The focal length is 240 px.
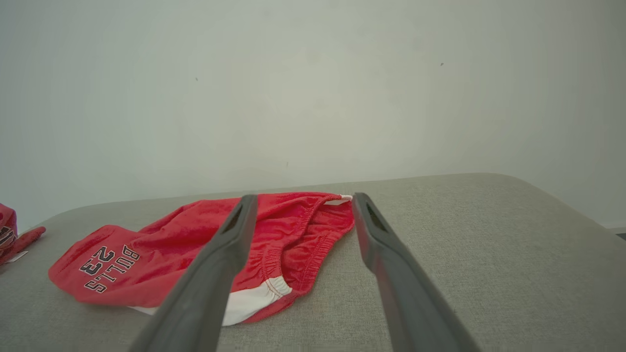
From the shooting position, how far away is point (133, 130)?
64.4 centimetres

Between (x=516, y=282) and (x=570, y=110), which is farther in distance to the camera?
(x=570, y=110)

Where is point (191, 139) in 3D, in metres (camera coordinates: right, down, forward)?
(-0.327, -0.149, 0.638)

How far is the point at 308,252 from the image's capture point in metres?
0.265

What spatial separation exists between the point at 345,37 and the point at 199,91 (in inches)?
14.52

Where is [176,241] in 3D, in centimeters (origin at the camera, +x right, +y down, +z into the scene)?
(-17.4, 5.9, 30.2)

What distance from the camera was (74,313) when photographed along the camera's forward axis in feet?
0.838

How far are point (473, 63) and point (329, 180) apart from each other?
1.359ft

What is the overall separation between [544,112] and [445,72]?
249mm

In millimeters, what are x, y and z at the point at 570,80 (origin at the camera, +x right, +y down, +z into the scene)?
(563, -249, 491)

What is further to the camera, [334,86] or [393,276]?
[334,86]

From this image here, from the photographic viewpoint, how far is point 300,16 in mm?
504

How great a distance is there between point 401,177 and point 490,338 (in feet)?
1.559

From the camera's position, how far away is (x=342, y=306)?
228 millimetres

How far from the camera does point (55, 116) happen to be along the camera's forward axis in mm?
648

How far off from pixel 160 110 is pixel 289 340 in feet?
2.153

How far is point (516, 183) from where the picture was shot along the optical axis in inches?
16.37

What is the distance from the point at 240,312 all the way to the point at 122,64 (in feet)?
2.279

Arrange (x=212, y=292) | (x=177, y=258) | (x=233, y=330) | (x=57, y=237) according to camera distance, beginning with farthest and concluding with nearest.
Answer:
(x=57, y=237) → (x=177, y=258) → (x=233, y=330) → (x=212, y=292)

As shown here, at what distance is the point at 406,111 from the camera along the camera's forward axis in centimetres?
55.8

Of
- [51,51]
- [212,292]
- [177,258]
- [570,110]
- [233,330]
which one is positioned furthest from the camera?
[51,51]

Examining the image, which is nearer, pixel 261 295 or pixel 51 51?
pixel 261 295

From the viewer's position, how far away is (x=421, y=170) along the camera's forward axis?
1.999 ft
